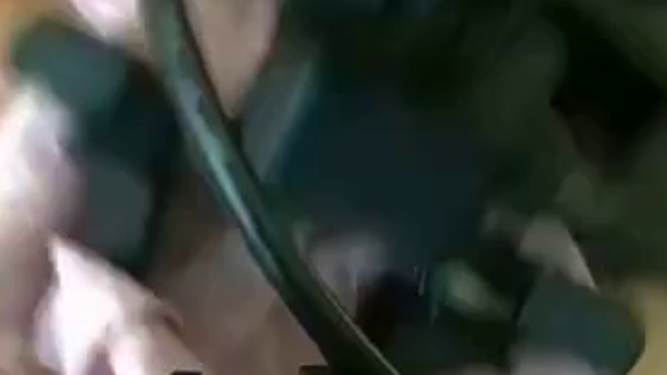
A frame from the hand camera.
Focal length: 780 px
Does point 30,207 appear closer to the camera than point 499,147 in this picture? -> no
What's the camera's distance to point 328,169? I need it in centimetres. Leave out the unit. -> 15.7
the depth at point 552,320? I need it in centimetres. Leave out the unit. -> 20.8
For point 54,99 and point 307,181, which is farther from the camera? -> point 54,99
